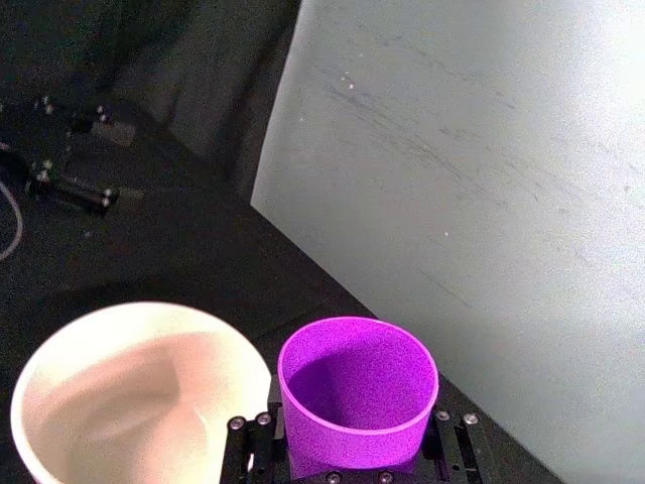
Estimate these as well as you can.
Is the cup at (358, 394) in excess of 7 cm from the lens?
yes
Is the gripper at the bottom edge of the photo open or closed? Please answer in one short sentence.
The gripper is open, with its fingers apart around an object.
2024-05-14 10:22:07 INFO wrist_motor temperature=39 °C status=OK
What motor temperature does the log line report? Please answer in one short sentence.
The log line reports a wrist motor temperature of 39 °C.
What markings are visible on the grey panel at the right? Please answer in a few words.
Dark scratches and scuff marks
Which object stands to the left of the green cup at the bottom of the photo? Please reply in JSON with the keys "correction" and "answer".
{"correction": "The cup is purple, not green.", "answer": "A pale, whitish bowl-like container stands to its left."}
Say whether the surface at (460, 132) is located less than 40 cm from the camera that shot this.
no
